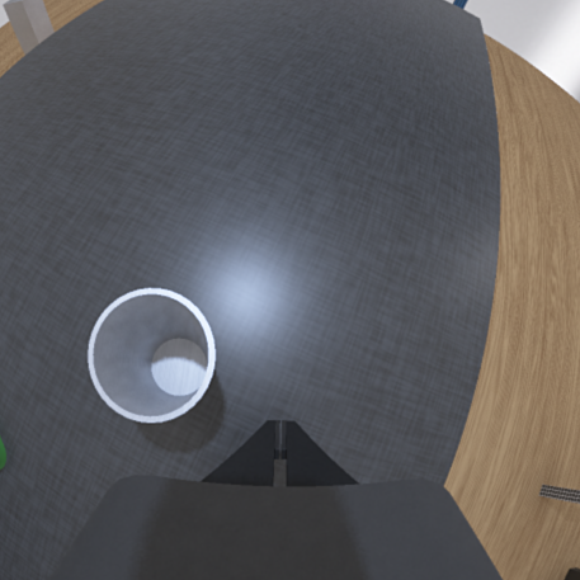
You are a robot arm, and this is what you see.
> Tell me if the cup located at (151, 355) is beyond 40 cm from the camera.
A: Yes B: No
B
> What is the distance between point (65, 194) and the cup located at (151, 355), measured point to point?
A: 18.9 cm B: 12.3 cm C: 29.3 cm
A
> I want to know how far point (574, 387) is from the camera.
A: 272.2 cm B: 125.1 cm
B
